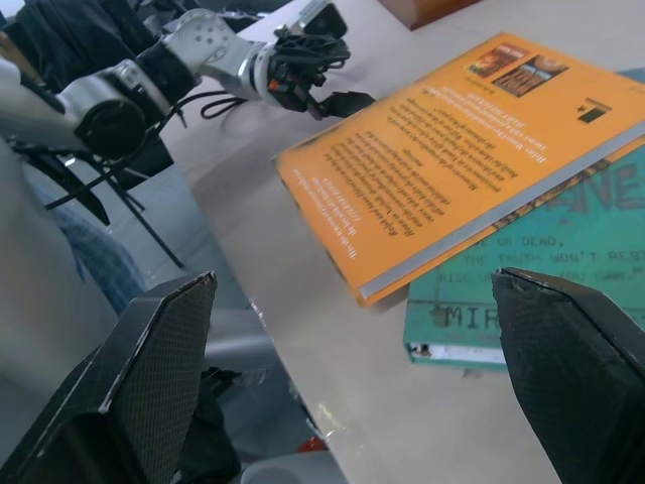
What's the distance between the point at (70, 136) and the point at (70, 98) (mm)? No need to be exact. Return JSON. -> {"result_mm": 36}
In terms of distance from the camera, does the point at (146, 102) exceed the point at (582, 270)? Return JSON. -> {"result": true}
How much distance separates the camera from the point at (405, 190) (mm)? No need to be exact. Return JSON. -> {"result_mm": 273}
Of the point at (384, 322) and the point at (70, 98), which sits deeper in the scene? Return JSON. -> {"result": "point at (70, 98)"}
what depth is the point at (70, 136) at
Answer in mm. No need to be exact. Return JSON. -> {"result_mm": 368}
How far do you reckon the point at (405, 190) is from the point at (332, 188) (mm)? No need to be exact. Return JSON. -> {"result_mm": 56}
